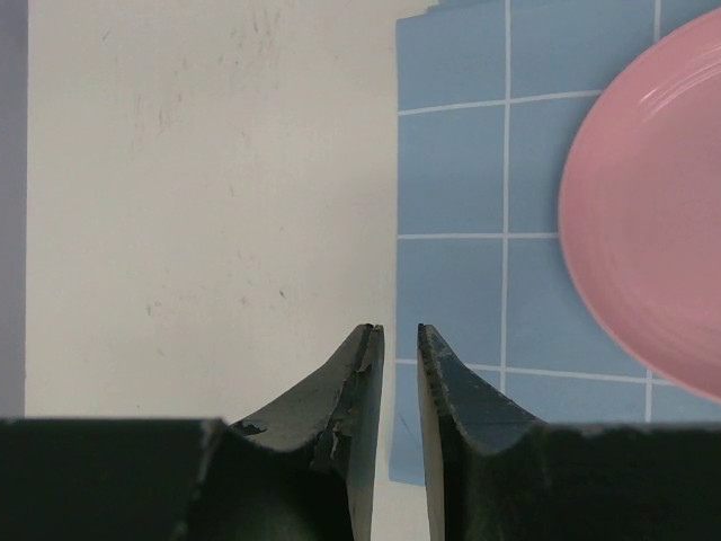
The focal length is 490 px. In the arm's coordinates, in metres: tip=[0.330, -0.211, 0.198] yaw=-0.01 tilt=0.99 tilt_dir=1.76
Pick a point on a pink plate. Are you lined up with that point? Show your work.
Pink plate: pixel (717, 196)
Where the gripper would land if it went straight down: (477, 326)
Error right in the image ≈ 0.129 m
Error up in the image ≈ 0.068 m
Image right, in the arm's axes = (cos(yaw), sin(yaw)) = (cos(-0.01), sin(-0.01)) = (1.000, -0.010)
Image up, in the arm's axes = (-sin(yaw), cos(yaw)) = (0.010, 1.000)
Move = error right × image right + error up × image up = 0.129 × (1.000, -0.010) + 0.068 × (0.010, 1.000) = (0.130, 0.067) m
Goal = tip + move = (0.330, -0.211) + (0.130, 0.067) = (0.460, -0.144) m
Distance to move = √(0.130² + 0.067²) = 0.146 m
Lined up (within 0.02 m)? 0.146 ≥ 0.02, so no
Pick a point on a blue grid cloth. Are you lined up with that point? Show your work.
Blue grid cloth: pixel (510, 64)
Where the gripper would land if it went straight down: (477, 326)
Error right in the image ≈ 0.024 m
Error up in the image ≈ 0.161 m
Image right, in the arm's axes = (cos(yaw), sin(yaw)) = (cos(-0.01), sin(-0.01)) = (1.000, -0.010)
Image up, in the arm's axes = (-sin(yaw), cos(yaw)) = (0.010, 1.000)
Move = error right × image right + error up × image up = 0.024 × (1.000, -0.010) + 0.161 × (0.010, 1.000) = (0.026, 0.161) m
Goal = tip + move = (0.330, -0.211) + (0.026, 0.161) = (0.356, -0.050) m
Distance to move = √(0.026² + 0.161²) = 0.163 m
Lined up (within 0.02 m)? 0.163 ≥ 0.02, so no
